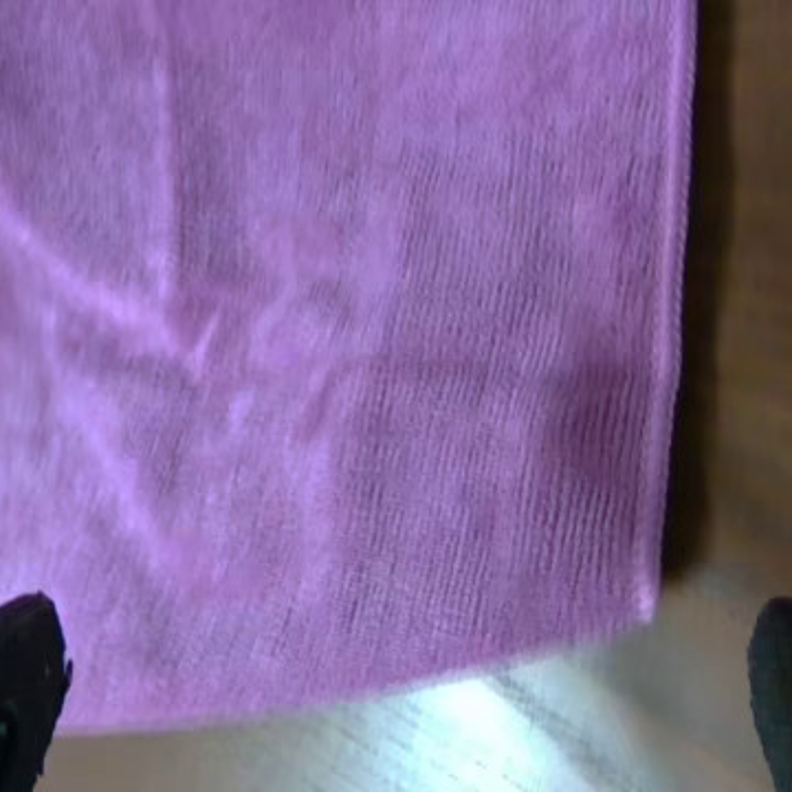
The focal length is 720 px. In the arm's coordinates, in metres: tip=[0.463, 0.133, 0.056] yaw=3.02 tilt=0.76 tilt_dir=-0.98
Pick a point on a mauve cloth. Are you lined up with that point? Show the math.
Mauve cloth: pixel (251, 243)
Spot straight below the gripper: (556, 592)
Offset right in the image ≈ -0.084 m
Offset up in the image ≈ 0.087 m
Image right, in the arm's axes = (cos(yaw), sin(yaw)) = (cos(3.02), sin(3.02)) = (-0.993, 0.121)
Image up, in the arm's axes = (-sin(yaw), cos(yaw)) = (-0.121, -0.993)
Move = offset right × image right + offset up × image up = -0.084 × (-0.993, 0.121) + 0.087 × (-0.121, -0.993) = (0.073, -0.097) m
Goal = tip + move = (0.463, 0.133) + (0.073, -0.097) = (0.536, 0.036) m
Distance to move = √(0.073² + (-0.097)²) = 0.121 m
Lined up (within 0.02 m)? 0.121 ≥ 0.02, so no
